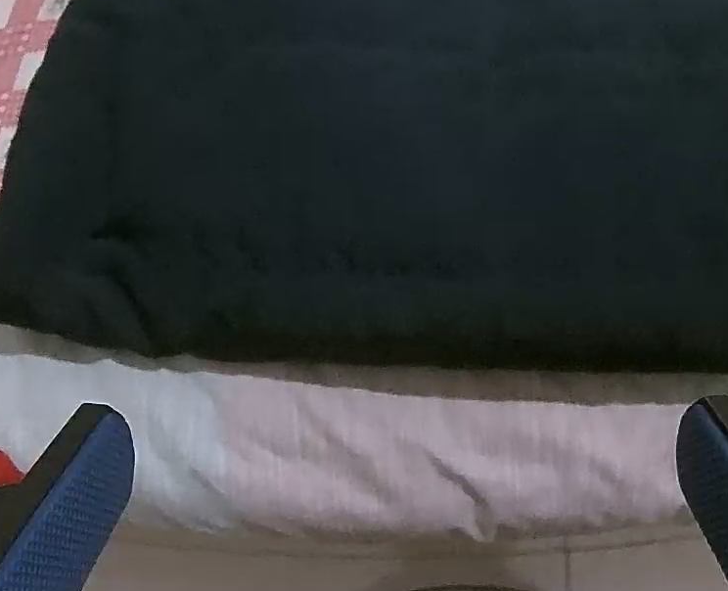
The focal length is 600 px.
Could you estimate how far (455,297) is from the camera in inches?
13.76

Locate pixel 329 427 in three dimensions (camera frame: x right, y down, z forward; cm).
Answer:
(-2.2, 8.3, 38.3)

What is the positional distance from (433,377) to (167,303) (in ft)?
0.560

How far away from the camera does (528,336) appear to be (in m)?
0.342

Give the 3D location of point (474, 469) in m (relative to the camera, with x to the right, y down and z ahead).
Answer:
(0.067, 0.111, 0.375)

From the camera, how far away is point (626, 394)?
0.365 meters

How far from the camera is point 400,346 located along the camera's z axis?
0.357 m

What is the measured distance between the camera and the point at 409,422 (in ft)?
1.242

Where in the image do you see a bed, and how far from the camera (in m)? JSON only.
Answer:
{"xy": [311, 447], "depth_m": 0.384}

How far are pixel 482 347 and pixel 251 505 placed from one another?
183mm

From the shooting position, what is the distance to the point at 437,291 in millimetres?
352

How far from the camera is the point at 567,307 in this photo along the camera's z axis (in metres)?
0.339

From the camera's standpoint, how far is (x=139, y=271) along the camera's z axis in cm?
37.8

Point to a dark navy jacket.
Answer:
[438,123]

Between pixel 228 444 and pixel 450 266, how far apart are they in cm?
18.2

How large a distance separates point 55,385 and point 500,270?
0.309 metres
